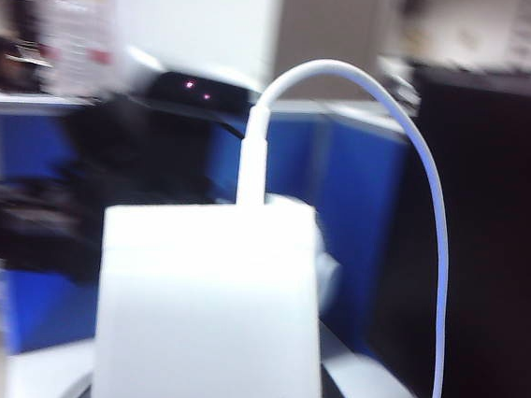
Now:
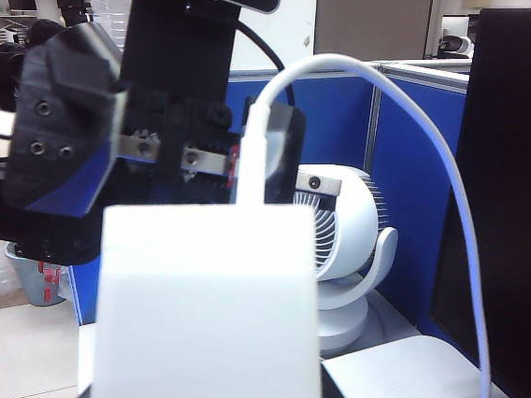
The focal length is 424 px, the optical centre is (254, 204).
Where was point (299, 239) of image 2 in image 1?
moved
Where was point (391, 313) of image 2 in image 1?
[331, 339]
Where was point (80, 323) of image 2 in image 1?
[15, 351]
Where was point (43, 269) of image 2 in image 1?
out of view
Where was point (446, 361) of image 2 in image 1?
[381, 384]
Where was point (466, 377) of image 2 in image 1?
out of view
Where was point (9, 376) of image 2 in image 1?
out of view
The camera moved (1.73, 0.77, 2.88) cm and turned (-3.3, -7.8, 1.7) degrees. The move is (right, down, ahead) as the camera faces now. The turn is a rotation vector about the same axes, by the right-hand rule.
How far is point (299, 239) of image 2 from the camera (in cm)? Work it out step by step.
Match in image 1: it moved, so can't triangulate
Estimated depth ≈ 9.4 cm
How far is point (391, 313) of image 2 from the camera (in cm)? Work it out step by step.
Match in image 1: (331, 339)
Lens distortion: small
Corrected for the turn = (331, 339) rotated by (3.3, 7.8, -1.7) degrees = (394, 314)
Shift in x = 394 − 391 = 3 px, too small to triangulate
Estimated depth ≈ 81.2 cm
